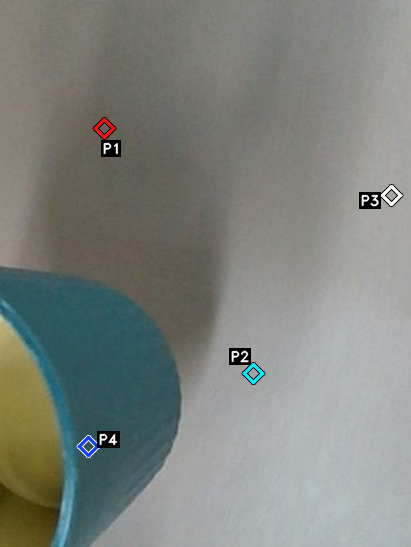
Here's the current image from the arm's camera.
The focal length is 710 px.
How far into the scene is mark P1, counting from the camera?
Roughly 312 millimeters.
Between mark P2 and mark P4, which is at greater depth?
Mark P2.
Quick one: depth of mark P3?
Roughly 288 millimeters.
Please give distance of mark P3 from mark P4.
Roughly 194 millimeters.
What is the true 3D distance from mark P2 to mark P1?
Roughly 125 millimeters.
